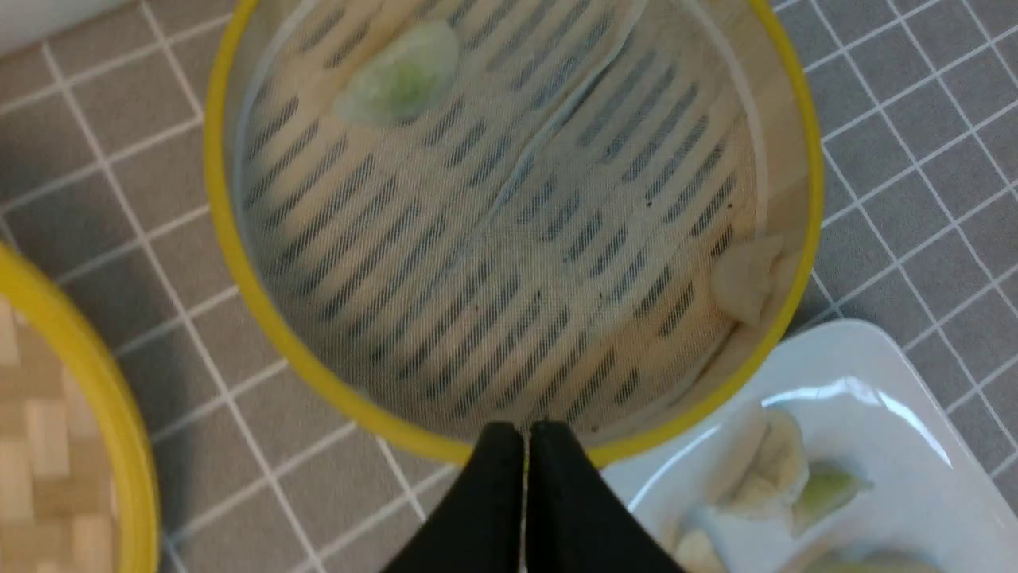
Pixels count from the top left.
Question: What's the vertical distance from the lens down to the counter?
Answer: 340 millimeters

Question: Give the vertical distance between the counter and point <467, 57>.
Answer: 29 millimeters

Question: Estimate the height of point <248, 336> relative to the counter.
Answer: 0 millimeters

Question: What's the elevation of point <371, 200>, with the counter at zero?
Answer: 30 millimeters

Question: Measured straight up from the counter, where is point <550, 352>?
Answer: 31 millimeters

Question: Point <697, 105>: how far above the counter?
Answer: 33 millimeters

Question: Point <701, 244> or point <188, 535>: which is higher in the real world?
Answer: point <701, 244>

